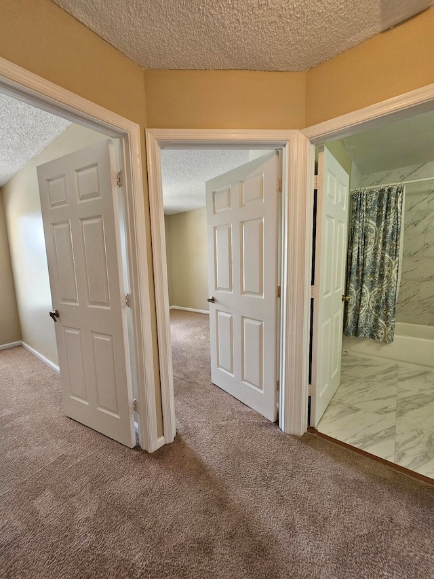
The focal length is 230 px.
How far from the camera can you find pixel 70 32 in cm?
107

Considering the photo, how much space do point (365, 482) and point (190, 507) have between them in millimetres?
1022

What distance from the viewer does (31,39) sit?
960mm

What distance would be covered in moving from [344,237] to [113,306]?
2030 mm

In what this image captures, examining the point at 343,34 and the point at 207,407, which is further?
the point at 207,407

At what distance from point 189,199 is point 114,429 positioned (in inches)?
157

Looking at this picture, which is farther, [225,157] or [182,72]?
[225,157]

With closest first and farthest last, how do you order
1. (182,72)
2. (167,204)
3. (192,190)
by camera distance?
(182,72), (192,190), (167,204)

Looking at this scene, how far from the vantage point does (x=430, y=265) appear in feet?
10.3

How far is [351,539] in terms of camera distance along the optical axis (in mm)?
1098

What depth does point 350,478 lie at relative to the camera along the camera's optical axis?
4.60 feet

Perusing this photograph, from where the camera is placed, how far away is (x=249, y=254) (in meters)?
1.89

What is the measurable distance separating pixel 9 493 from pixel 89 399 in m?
0.61

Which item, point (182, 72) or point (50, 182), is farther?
point (50, 182)

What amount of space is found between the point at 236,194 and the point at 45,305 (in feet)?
8.42

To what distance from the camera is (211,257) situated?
7.59 feet

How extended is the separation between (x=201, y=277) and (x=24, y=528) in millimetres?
4683

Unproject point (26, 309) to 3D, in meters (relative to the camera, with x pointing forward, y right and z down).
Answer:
(3.42, -2.78, 0.29)

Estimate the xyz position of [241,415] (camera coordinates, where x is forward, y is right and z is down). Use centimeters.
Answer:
(200, 21, 107)

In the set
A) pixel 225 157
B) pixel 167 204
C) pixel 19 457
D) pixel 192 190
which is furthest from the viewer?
pixel 167 204

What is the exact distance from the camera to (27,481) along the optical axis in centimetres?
146

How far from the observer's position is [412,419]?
188cm

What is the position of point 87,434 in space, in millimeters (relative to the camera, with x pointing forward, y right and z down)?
(1837, -1012, 1136)
